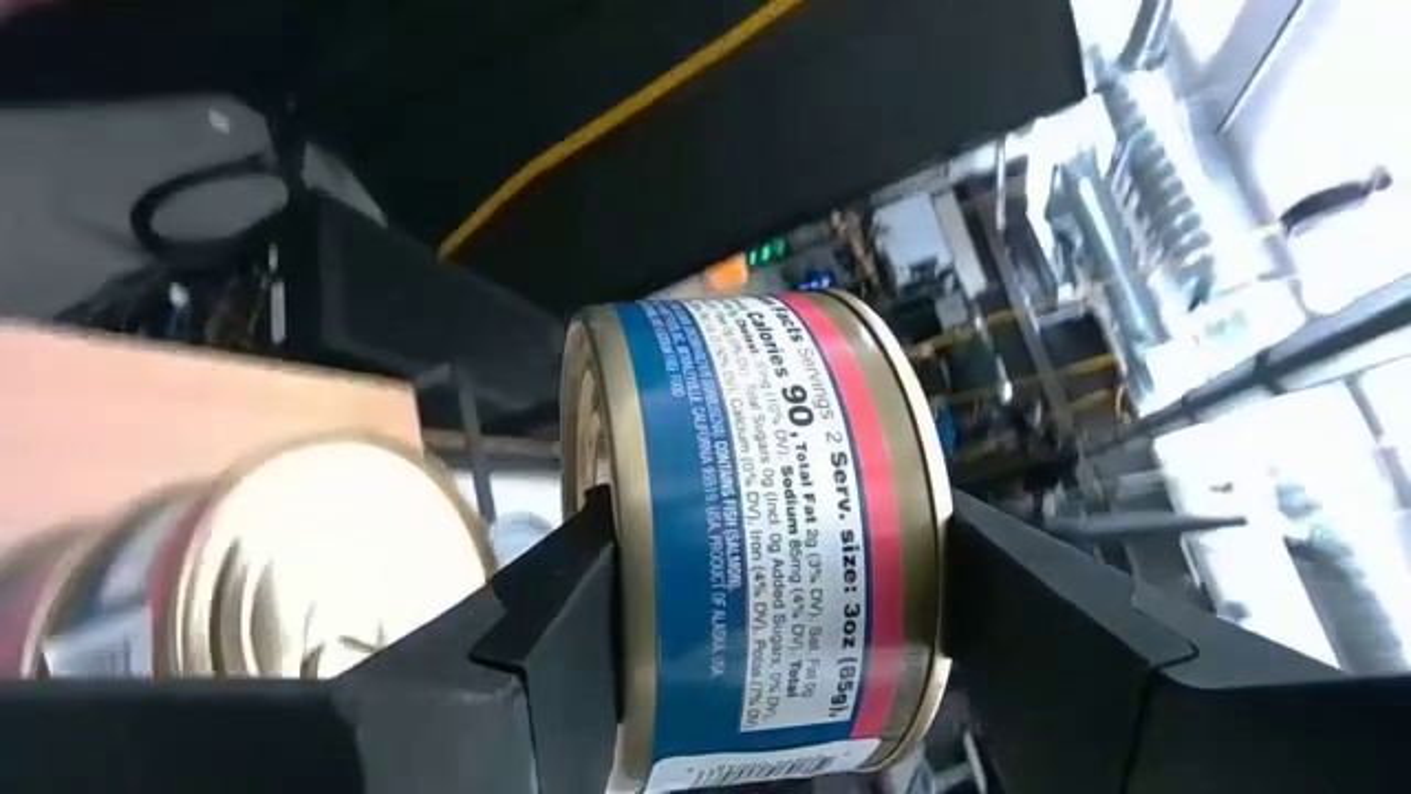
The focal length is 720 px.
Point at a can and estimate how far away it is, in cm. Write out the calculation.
Location: (752, 428)
Opposite edges: (619, 549), (944, 522)
Apparent span = √((944 - 619)² + (549 - 522)²) = 326 px
Actual span ≈ 4.2 cm
Depth = focal length × actual span / apparent span = 720 × 4.2 / 326 = 9.3 cm
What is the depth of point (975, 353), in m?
5.745
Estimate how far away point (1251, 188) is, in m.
4.360
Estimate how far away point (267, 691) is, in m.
0.035
